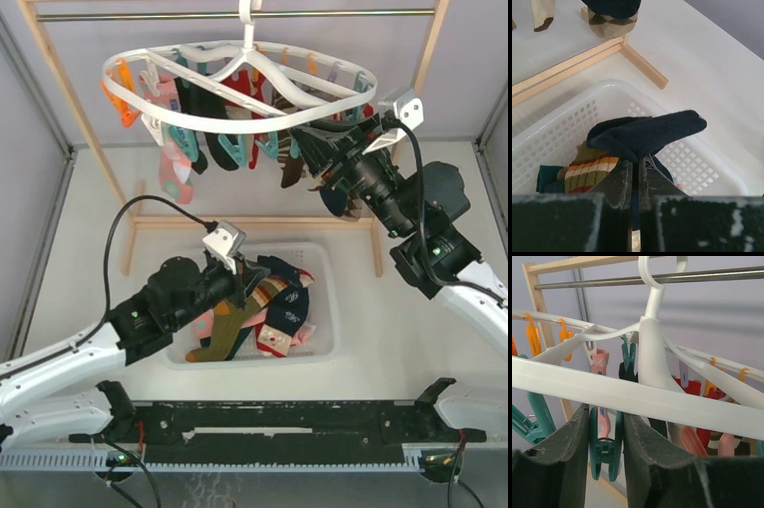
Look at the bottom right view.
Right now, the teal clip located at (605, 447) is 2.8 cm from the gripper tips.
